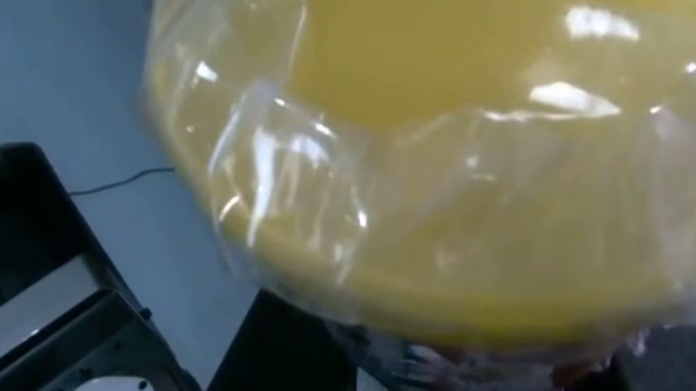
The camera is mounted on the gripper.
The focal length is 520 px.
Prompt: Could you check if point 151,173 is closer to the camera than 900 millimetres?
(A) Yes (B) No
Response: B

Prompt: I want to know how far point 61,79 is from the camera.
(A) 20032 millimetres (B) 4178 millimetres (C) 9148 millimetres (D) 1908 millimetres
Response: D

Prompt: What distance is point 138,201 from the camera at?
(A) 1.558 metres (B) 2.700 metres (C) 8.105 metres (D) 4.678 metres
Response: A

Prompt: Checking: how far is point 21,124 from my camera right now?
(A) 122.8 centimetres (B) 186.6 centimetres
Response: B

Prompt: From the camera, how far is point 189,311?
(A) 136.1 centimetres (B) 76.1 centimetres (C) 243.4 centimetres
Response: A

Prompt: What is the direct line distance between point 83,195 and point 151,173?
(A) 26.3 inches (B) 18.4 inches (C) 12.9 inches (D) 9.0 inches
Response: D

